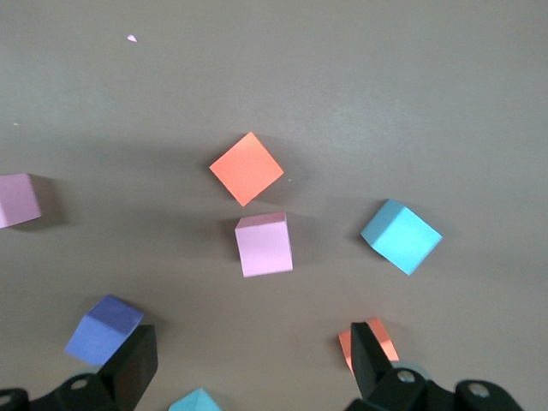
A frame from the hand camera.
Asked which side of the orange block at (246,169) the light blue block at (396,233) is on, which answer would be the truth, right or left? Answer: Right
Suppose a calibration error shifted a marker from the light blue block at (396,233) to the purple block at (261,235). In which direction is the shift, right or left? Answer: Left
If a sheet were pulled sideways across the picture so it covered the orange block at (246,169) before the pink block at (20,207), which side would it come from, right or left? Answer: Right
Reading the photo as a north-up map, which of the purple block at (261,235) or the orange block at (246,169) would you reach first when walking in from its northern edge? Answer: The orange block
